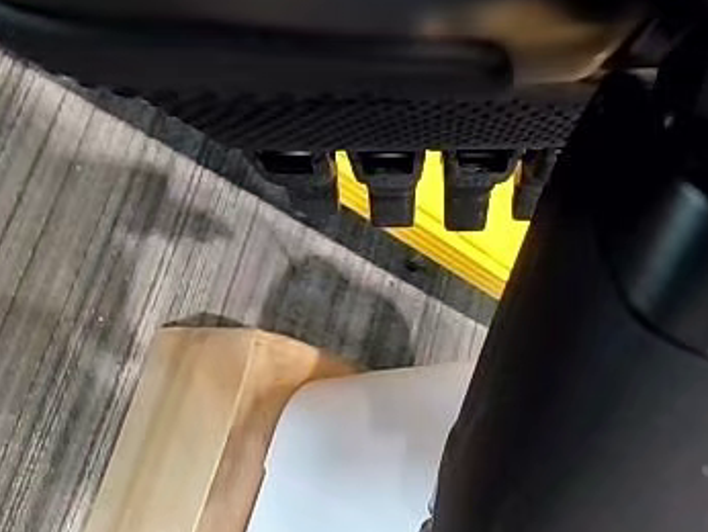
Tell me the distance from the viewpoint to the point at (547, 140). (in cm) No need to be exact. 9 cm.
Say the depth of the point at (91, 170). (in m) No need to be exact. 0.53 m.
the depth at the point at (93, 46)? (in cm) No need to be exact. 6 cm.
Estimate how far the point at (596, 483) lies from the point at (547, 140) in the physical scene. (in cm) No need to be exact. 5 cm.
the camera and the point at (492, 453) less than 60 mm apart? No.
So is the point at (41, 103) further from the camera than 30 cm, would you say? Yes.
